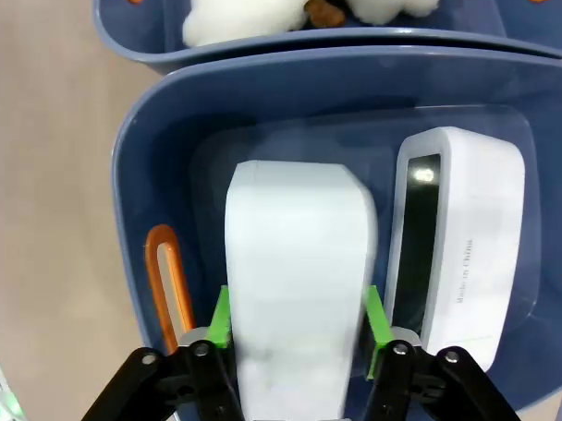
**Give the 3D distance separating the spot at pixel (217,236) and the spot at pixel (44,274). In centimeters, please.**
My estimate is 14.8 cm.

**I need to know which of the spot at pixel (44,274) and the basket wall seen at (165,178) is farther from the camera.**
Probably the spot at pixel (44,274).

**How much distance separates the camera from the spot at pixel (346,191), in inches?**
Depth: 4.4 in.

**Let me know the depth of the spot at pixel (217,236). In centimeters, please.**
About 20.6 cm from the camera.

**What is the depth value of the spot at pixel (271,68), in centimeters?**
Looks like 12.3 cm.

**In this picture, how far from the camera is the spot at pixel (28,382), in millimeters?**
The depth is 215 mm.

